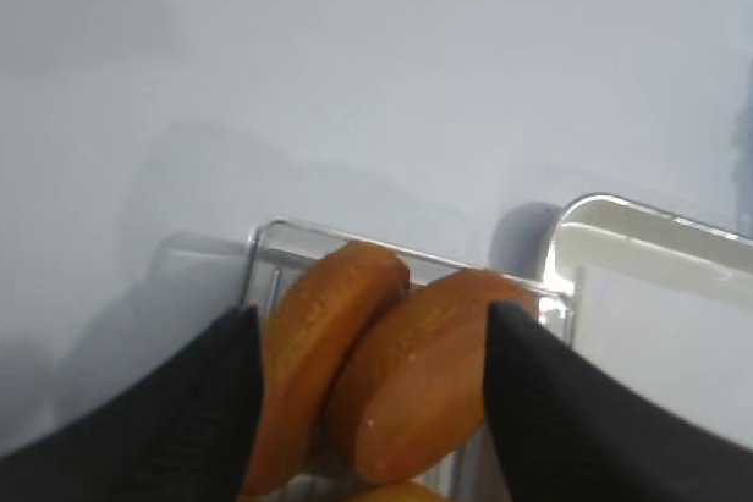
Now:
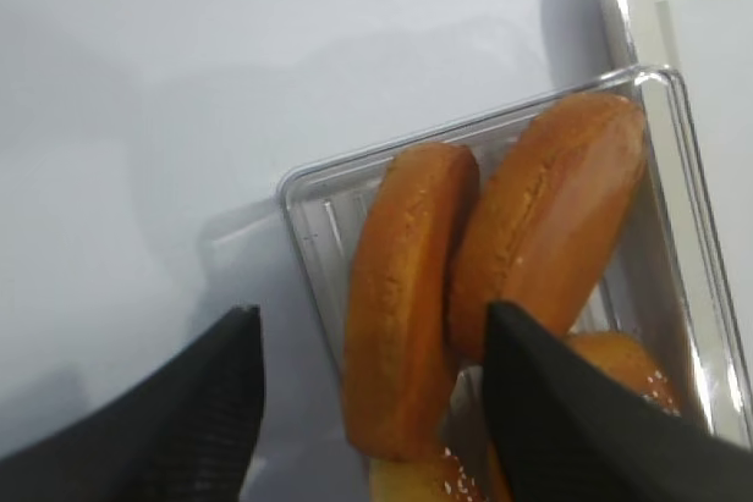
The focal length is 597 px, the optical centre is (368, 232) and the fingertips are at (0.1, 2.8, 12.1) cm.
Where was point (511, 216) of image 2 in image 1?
[420, 320]
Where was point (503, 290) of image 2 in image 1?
[390, 374]
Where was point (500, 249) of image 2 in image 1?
[401, 339]
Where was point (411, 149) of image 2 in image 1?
[369, 241]
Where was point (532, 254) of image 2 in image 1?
[424, 358]
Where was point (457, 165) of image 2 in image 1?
[397, 270]
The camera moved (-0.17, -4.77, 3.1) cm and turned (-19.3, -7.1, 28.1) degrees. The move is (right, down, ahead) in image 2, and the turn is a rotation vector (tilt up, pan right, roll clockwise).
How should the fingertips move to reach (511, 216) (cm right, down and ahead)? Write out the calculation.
Match in image 1: (420, 320)
Lens distortion: small
With the camera's turn undone = (420, 320) rotated by (19.3, 7.1, -28.1) degrees = (482, 69)
Disparity in y = 69 − 216 = -147 px
Pixels from centre = 69 − 232 = -163 px
Depth = (focal length × move down − pixels from centre × move ahead) ÷ disparity = (597 × (-4.77) − (-163) × 3.1) ÷ (-147) = (-2847.69 − (-505.3)) ÷ (-147) = -2342.39 ÷ (-147) = 15.9 cm
Right of the camera = (x − centre x) × depth ÷ focal length = (511 − 368) × 15.9 ÷ 597 = 3.8 cm
Down from the camera = (y − centre y) × depth ÷ focal length = (216 − 232) × 15.9 ÷ 597 = -0.4 cm
From the fingertips = (right, down, depth) − fingertips = (3.8, -0.4, 15.9) − (0.1, 2.8, 12.1) = (3.7, -3.2, 3.8) cm
Between the fingers? no
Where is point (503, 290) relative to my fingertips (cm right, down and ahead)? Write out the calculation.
Match in image 1: (390, 374)
Lens distortion: small
With the camera's turn undone = (390, 374) rotated by (19.3, 7.1, -28.1) degrees = (477, 133)
Disparity in y = 133 − 290 = -157 px
Pixels from centre = 133 − 232 = -99 px
Depth = (focal length × move down − pixels from centre × move ahead) ÷ disparity = (597 × (-4.77) − (-99) × 3.1) ÷ (-157) = (-2847.69 − (-306.9)) ÷ (-157) = -2540.79 ÷ (-157) = 16.2 cm
Right of the camera = (x − centre x) × depth ÷ focal length = (503 − 368) × 16.2 ÷ 597 = 3.7 cm
Down from the camera = (y − centre y) × depth ÷ focal length = (290 − 232) × 16.2 ÷ 597 = 1.6 cm
From the fingertips = (right, down, depth) − fingertips = (3.7, 1.6, 16.2) − (0.1, 2.8, 12.1) = (3.6, -1.2, 4.1) cm
Between the fingers? no
